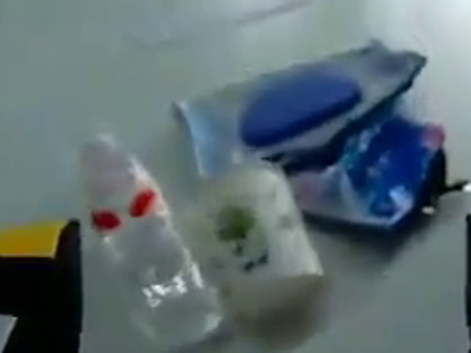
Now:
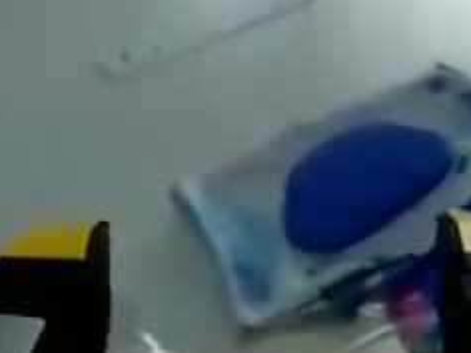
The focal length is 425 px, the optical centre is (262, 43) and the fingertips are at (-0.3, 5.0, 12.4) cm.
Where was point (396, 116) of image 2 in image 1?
[330, 69]
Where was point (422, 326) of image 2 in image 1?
[312, 192]
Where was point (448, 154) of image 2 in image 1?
[356, 93]
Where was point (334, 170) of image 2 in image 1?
[278, 98]
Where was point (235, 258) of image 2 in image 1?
[203, 143]
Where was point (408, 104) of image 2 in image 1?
[340, 63]
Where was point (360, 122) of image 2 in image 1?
[304, 72]
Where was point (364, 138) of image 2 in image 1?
[303, 81]
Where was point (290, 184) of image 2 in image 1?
[248, 106]
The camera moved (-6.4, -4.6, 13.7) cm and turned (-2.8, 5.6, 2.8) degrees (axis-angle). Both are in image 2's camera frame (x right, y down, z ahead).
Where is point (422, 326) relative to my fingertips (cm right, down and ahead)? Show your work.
Same point in image 1: (312, 192)
Lens distortion: too large to triangulate
Depth ≈ 15.5 cm
Right of the camera ≈ 7.4 cm
Down from the camera ≈ 13.1 cm
Offset = (right, down, depth) − fingertips = (7.4, 13.1, 15.5) − (-0.3, 5.0, 12.4) = (7.7, 8.1, 3.1) cm
Between the fingers? no
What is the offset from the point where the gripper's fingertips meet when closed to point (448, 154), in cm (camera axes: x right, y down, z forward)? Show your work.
Same point in image 1: (356, 93)
Lens distortion: too large to triangulate
Depth ≈ 23.5 cm
Right of the camera ≈ 11.3 cm
Down from the camera ≈ 6.8 cm
Offset = (right, down, depth) − fingertips = (11.3, 6.8, 23.5) − (-0.3, 5.0, 12.4) = (11.6, 1.8, 11.1) cm
Between the fingers? no
